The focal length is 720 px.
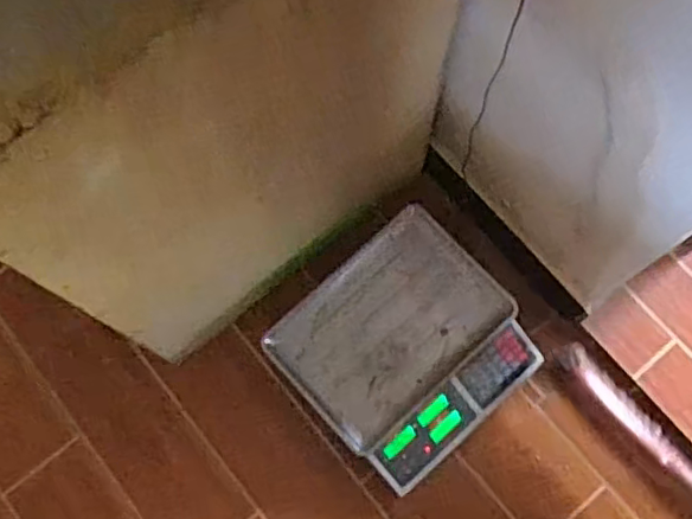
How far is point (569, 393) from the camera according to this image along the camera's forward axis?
117.5 cm

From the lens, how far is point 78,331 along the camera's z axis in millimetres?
1189

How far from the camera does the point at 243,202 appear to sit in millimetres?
822

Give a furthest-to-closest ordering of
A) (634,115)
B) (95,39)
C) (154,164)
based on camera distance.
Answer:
1. (634,115)
2. (154,164)
3. (95,39)

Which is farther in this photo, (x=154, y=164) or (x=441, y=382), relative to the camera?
(x=441, y=382)

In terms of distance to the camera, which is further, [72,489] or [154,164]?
[72,489]

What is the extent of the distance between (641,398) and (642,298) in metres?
0.16

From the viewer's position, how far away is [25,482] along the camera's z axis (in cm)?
115.0

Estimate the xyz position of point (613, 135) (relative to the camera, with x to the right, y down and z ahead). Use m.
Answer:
(0.285, -0.132, 0.774)

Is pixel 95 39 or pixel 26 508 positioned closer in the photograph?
pixel 95 39

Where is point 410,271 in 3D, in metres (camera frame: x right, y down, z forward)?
(0.101, 0.019, 1.133)

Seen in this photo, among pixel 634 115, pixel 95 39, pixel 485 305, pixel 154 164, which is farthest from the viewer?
pixel 485 305

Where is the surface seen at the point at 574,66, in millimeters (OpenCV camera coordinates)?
(233, -196, 739)

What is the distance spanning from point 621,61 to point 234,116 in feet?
1.20

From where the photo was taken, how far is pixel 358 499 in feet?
3.92

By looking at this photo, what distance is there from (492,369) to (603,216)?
13.79 inches

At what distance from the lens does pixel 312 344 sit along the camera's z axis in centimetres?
108.9

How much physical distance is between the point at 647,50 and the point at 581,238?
1.276 feet

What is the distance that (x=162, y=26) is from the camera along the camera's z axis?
0.53 meters

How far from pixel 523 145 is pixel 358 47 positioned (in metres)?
0.30

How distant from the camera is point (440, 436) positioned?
1.13 m

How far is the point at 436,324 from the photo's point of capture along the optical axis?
1118 millimetres

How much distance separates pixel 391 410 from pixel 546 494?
11.85 inches
